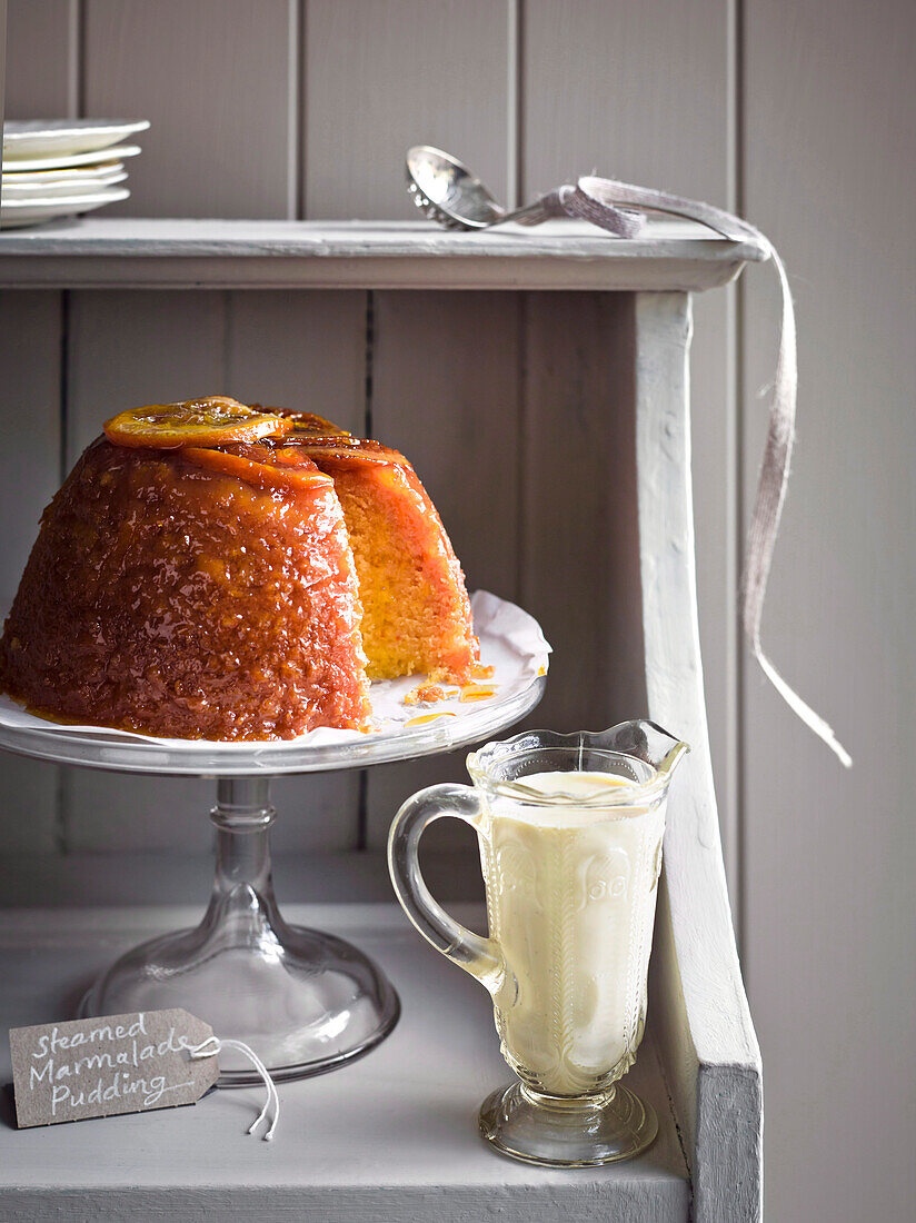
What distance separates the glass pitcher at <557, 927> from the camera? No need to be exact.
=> ~27 inches
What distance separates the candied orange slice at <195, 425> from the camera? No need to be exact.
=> ~29 inches
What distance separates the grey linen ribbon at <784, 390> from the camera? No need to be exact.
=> ~30 inches
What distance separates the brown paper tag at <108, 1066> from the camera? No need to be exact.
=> ~28 inches
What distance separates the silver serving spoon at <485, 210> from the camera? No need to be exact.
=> ~33 inches
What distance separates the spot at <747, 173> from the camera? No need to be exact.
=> ~35 inches
